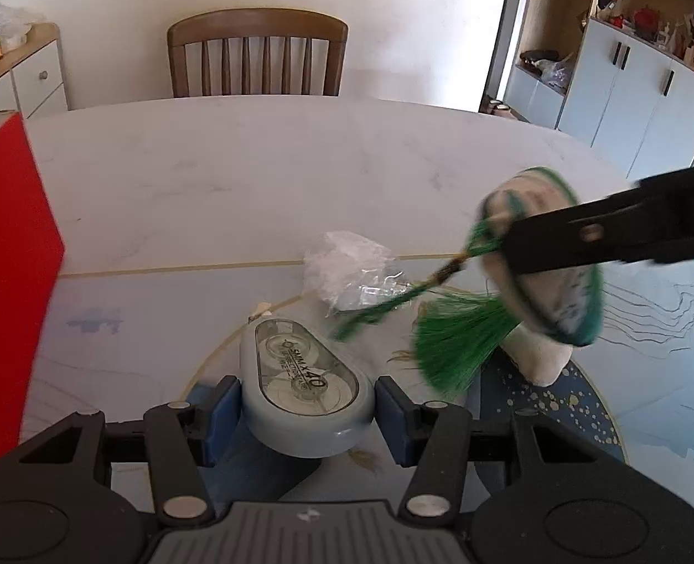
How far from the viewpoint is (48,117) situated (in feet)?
1.275

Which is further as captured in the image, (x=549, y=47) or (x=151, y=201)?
(x=549, y=47)

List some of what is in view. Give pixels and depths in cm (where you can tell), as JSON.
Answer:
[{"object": "sachet", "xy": [560, 304], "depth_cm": 13.0}, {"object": "grey-blue correction tape dispenser", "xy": [303, 387], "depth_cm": 13.7}, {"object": "crumpled clear plastic bag", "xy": [350, 268]}, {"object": "green tassel", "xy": [458, 346]}, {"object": "wooden chair", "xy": [257, 25], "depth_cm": 85.9}]

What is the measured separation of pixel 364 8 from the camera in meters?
0.958

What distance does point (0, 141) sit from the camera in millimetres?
143

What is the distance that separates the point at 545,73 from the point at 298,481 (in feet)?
9.552

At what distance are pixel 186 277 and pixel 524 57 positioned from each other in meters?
3.093

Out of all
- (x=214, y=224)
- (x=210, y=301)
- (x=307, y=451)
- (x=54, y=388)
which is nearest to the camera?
(x=307, y=451)

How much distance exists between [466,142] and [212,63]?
0.777 m

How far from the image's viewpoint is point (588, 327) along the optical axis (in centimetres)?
13.2

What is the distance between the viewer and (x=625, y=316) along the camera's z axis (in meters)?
0.269

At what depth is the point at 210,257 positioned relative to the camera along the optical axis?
252 mm

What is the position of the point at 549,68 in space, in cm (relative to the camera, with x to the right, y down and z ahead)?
(137.9, -140.6, 225.7)

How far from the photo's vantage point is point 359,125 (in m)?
0.418

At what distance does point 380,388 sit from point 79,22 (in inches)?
46.16

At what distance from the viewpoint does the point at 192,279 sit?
23.6 centimetres

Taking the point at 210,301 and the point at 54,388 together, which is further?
the point at 210,301

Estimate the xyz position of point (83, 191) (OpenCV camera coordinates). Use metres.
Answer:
(-0.215, -0.076, 0.286)
